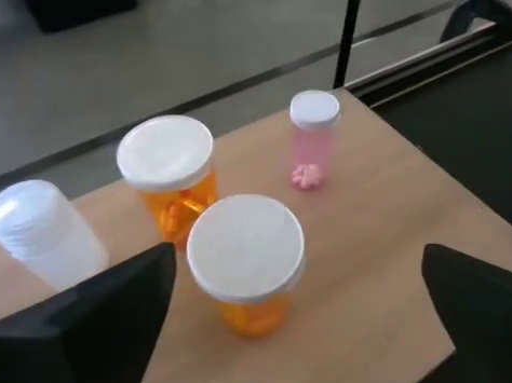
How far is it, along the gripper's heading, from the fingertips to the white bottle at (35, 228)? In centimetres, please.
3.8
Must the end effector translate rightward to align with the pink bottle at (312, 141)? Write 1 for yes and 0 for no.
1
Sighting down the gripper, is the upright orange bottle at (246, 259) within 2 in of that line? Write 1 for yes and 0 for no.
1
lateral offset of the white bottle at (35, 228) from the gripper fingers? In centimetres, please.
11.1 left
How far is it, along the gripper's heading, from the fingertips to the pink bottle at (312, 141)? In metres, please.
0.100
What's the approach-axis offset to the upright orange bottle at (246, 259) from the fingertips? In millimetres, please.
17
